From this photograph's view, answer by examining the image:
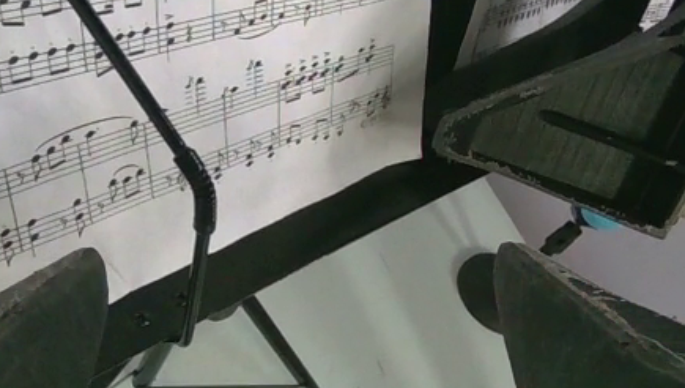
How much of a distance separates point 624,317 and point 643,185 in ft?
0.476

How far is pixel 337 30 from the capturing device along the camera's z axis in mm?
236

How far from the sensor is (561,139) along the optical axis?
0.229 meters

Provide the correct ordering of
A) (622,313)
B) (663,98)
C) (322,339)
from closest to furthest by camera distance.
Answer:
(622,313) < (663,98) < (322,339)

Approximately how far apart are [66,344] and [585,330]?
0.089m

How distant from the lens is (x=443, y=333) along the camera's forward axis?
828mm

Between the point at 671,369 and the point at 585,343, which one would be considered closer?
the point at 671,369

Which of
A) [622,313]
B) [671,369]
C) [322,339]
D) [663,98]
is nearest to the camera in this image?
[671,369]

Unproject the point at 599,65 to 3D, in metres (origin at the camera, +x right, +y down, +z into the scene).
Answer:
(0.081, -0.041, 0.218)

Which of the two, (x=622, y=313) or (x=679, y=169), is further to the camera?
(x=679, y=169)

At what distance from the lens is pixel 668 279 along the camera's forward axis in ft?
2.840

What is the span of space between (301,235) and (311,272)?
57.0cm

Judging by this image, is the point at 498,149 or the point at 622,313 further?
the point at 498,149

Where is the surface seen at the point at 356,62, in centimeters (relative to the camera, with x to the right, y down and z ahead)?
(0.5, -4.8, 24.7)

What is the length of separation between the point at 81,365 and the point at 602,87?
17.8 centimetres

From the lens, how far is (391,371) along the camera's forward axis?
0.767 metres

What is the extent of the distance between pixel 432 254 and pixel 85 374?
780 millimetres

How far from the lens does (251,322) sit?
72.9 cm

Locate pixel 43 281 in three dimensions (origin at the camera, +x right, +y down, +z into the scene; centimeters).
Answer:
(-5.3, 1.5, 11.6)

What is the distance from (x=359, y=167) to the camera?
0.267 meters

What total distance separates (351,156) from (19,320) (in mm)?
169

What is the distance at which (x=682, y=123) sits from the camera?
0.227 meters

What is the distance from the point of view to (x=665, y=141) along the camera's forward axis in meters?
0.229
